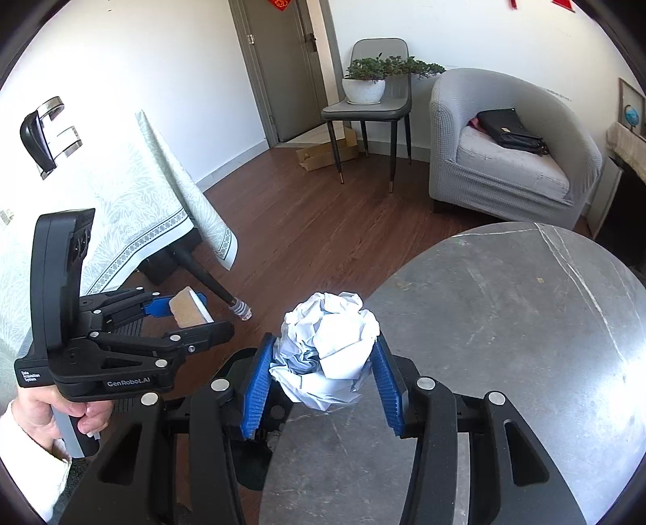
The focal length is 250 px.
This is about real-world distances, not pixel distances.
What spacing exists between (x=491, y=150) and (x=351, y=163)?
3.243 ft

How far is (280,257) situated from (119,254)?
0.679 metres

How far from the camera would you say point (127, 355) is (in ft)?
0.335

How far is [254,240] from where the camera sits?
1.130 m

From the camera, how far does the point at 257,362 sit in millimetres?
92

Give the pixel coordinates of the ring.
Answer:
(188,311)

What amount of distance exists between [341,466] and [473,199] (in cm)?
99.4

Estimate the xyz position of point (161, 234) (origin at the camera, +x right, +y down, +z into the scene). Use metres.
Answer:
(-0.328, -0.077, 0.424)

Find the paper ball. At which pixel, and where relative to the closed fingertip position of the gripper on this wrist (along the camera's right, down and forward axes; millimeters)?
(327, 343), offset (1, -8, -33)

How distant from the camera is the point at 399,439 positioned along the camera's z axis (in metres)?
0.112

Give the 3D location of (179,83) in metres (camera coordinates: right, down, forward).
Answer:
(-1.006, -1.325, 1.138)

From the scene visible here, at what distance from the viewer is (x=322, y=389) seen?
0.309 ft

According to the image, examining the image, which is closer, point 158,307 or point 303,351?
point 303,351

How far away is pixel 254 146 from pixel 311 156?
68.7cm

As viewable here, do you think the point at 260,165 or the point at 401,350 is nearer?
the point at 401,350

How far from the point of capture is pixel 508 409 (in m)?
0.054

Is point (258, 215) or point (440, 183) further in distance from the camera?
point (258, 215)

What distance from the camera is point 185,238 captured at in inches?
43.22

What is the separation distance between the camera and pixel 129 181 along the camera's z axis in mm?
337
